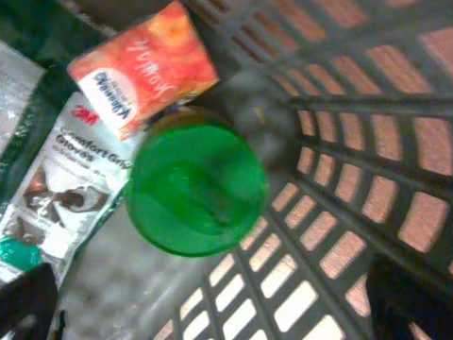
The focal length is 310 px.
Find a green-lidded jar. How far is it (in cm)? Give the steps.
Location: (196, 188)
Opposite edges: (156, 246), (233, 130)
Span in the image = sqrt((233 - 156)**2 + (246 - 130)**2) = 139 px
True span ~ 6.8 cm
Distance = focal length * true span / span in the image = 310 * 6.8 / 139 = 15.2 cm
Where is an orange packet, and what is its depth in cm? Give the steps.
Location: (145, 70)
Opposite edges: (92, 104), (200, 40)
Span in the image = sqrt((200 - 92)**2 + (104 - 40)**2) = 126 px
True span ~ 6.6 cm
Distance = focal length * true span / span in the image = 310 * 6.6 / 126 = 16.2 cm
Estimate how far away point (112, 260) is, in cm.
23.9
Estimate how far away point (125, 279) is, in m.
0.247
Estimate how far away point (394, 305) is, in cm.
6.9
